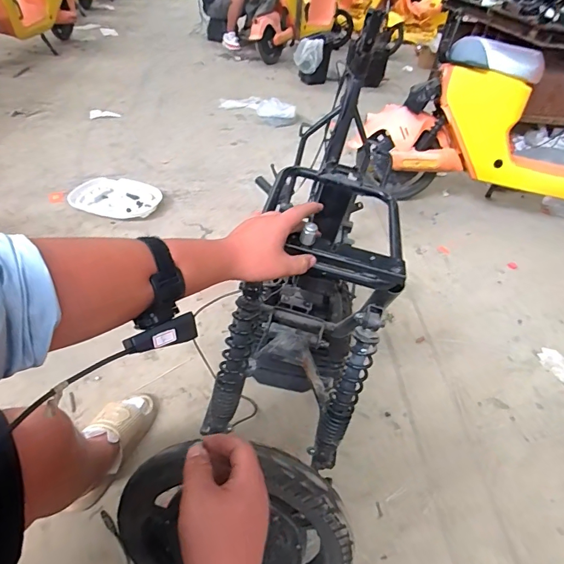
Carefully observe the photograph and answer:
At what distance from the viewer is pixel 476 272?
5.283 feet

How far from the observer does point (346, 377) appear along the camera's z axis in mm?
655

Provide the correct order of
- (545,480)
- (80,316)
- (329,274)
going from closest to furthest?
(80,316) → (329,274) → (545,480)

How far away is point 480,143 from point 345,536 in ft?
5.489

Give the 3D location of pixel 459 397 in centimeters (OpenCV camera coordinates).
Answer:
(49.1, 31.9, 113.6)

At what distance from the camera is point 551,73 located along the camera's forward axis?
229.7 centimetres

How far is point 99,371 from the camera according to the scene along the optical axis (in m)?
1.086

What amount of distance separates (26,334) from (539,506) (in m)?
1.104

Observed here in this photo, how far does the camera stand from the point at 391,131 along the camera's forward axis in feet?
5.888

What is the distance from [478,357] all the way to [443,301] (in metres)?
0.271

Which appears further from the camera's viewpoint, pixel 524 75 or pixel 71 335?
pixel 524 75

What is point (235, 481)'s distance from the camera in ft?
1.140

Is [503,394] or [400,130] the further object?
[400,130]

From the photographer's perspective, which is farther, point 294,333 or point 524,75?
point 524,75

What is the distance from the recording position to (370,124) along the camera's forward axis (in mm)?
1827

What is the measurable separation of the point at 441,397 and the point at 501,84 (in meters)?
1.272

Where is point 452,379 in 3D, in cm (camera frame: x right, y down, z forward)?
(48.8, 28.0, 117.8)

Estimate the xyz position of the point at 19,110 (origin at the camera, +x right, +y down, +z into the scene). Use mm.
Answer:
(-1415, -924, 2218)

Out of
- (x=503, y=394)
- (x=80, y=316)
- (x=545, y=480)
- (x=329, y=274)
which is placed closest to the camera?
(x=80, y=316)

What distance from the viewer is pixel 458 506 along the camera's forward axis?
91.8cm

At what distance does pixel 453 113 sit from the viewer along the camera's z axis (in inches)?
67.92

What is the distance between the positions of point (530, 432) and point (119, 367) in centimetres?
110.8

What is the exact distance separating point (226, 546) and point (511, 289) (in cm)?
153.5
